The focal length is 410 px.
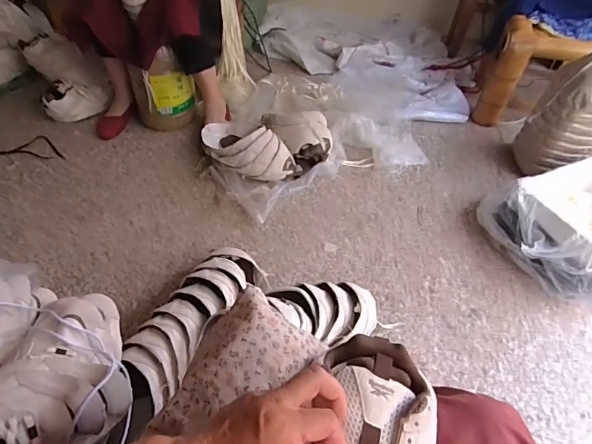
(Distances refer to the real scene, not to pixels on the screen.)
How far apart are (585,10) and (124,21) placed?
1445 mm

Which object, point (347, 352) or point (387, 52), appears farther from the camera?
point (387, 52)

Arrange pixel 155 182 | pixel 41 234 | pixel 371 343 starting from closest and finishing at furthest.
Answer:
1. pixel 371 343
2. pixel 41 234
3. pixel 155 182

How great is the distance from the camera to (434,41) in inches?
74.23

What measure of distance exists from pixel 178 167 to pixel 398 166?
2.221 feet

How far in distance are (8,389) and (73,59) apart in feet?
3.952

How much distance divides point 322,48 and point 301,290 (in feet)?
4.192

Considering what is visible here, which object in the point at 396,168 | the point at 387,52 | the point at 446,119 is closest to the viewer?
the point at 396,168

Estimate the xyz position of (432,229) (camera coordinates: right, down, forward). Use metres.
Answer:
(0.367, 0.021, 1.142)

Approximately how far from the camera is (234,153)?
44.90 inches

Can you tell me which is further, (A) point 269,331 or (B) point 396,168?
(B) point 396,168

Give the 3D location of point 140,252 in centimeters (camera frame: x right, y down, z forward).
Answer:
(-38.9, 7.5, 99.8)

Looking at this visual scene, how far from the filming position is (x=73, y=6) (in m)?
1.023

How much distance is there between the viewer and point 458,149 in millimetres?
1410

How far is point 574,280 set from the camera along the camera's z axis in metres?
0.935

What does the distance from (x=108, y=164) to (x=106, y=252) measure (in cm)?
35.7

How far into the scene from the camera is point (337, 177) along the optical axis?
1.244 meters

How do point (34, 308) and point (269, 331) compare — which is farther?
point (34, 308)

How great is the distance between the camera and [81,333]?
2.060 ft

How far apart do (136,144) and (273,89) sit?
0.526 metres

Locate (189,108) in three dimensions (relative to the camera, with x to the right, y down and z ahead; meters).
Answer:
(-0.357, -0.379, 1.353)

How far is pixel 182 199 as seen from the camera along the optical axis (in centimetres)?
114.0

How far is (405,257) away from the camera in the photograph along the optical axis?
1070 millimetres
